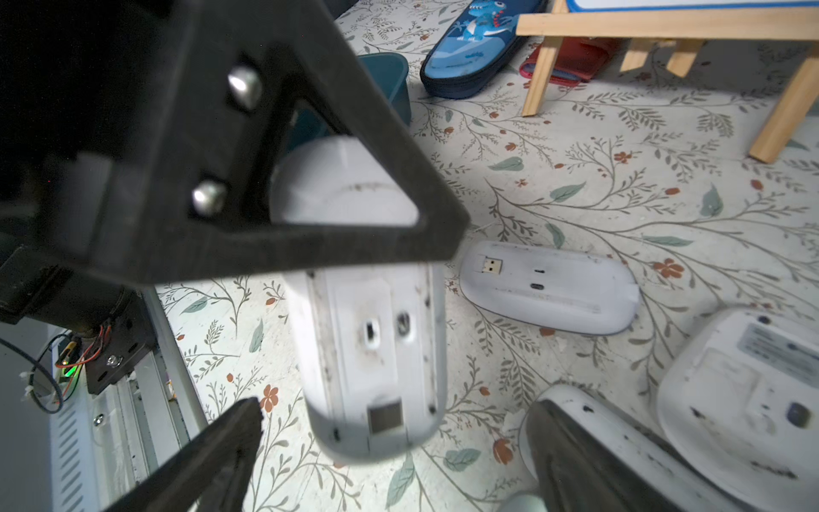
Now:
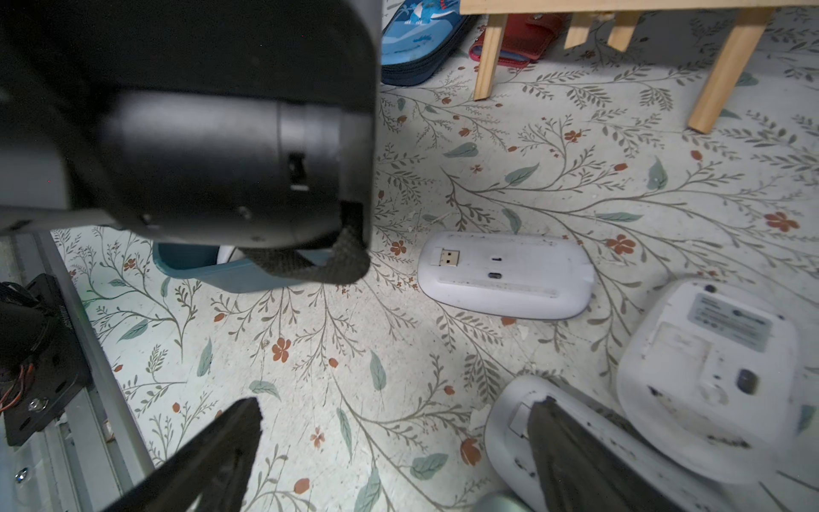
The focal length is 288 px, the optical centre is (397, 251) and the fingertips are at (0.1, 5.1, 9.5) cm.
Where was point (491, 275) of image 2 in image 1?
[533, 286]
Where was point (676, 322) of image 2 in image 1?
[724, 349]
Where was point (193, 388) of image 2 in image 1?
[246, 362]
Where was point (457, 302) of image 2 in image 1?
[497, 309]
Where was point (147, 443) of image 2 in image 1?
[203, 405]
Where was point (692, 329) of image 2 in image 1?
[741, 357]
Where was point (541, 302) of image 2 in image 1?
[582, 316]
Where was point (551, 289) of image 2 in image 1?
[594, 305]
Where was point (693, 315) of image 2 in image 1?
[744, 345]
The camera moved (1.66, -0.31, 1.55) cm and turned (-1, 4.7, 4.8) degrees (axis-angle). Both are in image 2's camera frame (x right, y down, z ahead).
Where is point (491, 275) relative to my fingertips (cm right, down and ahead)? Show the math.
In image 1: (533, 286)
Lens distortion: small
Corrected for the turn = (533, 286) rotated by (1, -4.7, -4.8) degrees = (507, 270)
Disparity in x = 507 − 491 = 16 px
Pixels from centre = 507 − 397 = 110 px
Depth = (focal length × move right − pixels from centre × move ahead) ÷ disparity = (288 × 1.66 − 110 × 1.55) ÷ 16 = (478.08 − 170.5) ÷ 16 = 307.58 ÷ 16 = 19.2 cm
Right of the camera = (x − centre x) × depth ÷ focal length = (491 − 397) × 19.2 ÷ 288 = 6.3 cm
Down from the camera = (y − centre y) × depth ÷ focal length = (275 − 251) × 19.2 ÷ 288 = 1.6 cm
From the fingertips = (right, down, depth) − fingertips = (6.3, 1.6, 19.2) − (0.1, 5.1, 9.5) = (6.2, -3.5, 9.7) cm
Would the fingertips close on that exact spot? no
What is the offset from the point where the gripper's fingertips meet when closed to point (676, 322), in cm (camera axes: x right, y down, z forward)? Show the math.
In image 1: (724, 349)
Lens distortion: small, but non-square pixels can throw off triangulation
Depth by eye ≈ 15.0 cm
Right of the camera ≈ 14.6 cm
Down from the camera ≈ 3.5 cm
From the fingertips = (right, down, depth) − fingertips = (14.6, 3.5, 15.0) − (0.1, 5.1, 9.5) = (14.5, -1.6, 5.5) cm
Would the fingertips close on that exact spot? no
